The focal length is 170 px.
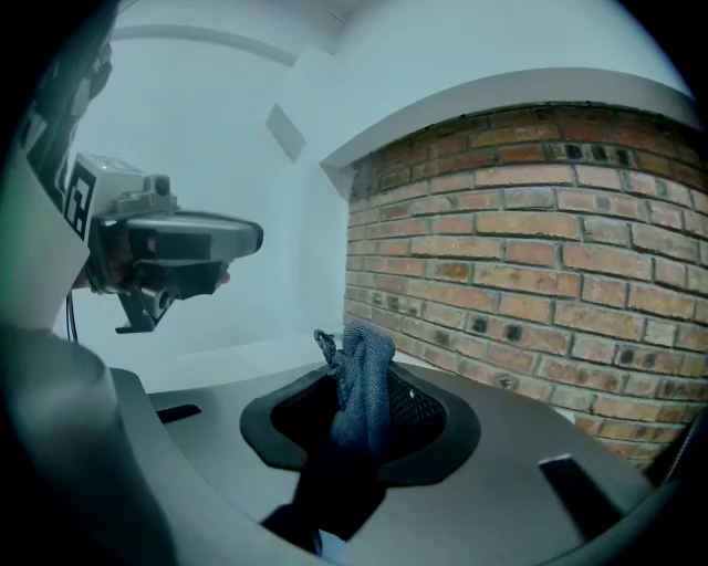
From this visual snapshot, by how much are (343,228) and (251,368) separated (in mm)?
594

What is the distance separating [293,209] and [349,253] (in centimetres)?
27.7

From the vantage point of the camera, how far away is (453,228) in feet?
1.26

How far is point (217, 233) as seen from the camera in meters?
0.09

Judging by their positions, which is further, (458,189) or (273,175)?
(273,175)

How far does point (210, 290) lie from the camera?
0.14m

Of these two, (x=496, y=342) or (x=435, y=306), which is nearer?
(x=496, y=342)

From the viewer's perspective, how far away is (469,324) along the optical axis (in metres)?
0.36

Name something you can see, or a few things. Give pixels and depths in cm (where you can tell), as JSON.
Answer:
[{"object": "red brick wall", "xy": [532, 243]}, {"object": "bunched dark blue woven cloth", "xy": [362, 371], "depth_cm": 9.6}]

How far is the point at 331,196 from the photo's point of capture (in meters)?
0.64

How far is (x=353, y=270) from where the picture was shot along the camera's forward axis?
2.187 feet

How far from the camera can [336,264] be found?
0.68m

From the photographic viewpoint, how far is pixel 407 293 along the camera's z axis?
48.6 centimetres

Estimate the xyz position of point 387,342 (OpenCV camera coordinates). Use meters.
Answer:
(0.018, 0.040, 0.103)

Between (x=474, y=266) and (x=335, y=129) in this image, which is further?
(x=335, y=129)

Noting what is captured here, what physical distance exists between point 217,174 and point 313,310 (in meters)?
0.63

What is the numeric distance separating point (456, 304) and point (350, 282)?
414mm

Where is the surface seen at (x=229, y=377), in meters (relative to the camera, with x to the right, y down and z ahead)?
(-0.302, 0.227, 0.298)
